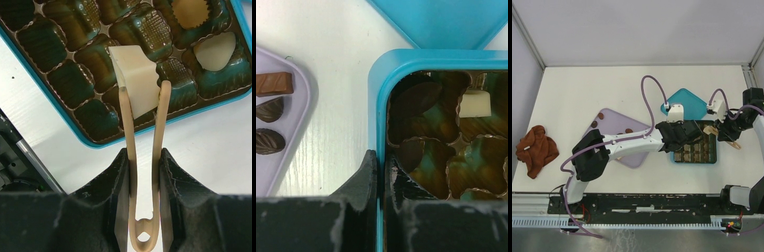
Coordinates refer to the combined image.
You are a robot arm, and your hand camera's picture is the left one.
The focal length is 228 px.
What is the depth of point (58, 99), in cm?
23.0
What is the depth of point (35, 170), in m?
0.325
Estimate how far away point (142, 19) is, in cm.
21.7
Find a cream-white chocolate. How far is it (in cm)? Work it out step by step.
Location: (136, 78)
Edge pixels: (128, 45), (151, 109)
Size in the image = sqrt((151 - 128)**2 + (109 - 45)**2) = 68 px
True size ~ 3.2 cm
Depth = focal length * true size / size in the image = 228 * 3.2 / 68 = 10.7 cm
